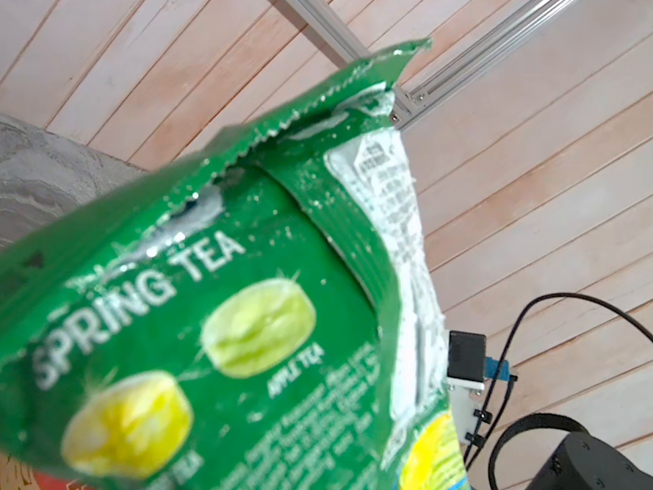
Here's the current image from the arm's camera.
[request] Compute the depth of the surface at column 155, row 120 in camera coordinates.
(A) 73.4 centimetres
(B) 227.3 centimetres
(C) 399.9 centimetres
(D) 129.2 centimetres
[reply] (A)
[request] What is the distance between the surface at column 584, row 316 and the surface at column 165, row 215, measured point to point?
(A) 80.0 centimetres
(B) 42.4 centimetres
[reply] (A)
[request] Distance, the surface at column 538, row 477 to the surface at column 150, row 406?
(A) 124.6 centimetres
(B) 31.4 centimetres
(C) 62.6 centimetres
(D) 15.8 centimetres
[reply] (B)
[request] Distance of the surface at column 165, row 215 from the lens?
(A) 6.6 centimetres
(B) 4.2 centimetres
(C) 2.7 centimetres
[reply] (A)
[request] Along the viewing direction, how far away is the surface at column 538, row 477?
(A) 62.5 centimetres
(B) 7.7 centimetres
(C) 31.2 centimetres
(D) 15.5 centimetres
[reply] (C)
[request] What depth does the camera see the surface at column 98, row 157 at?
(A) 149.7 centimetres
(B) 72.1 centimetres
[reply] (B)
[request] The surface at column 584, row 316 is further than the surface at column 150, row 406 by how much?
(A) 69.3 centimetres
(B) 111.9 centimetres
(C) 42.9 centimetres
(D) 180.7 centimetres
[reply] (A)
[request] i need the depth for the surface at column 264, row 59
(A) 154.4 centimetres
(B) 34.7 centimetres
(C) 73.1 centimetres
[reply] (C)
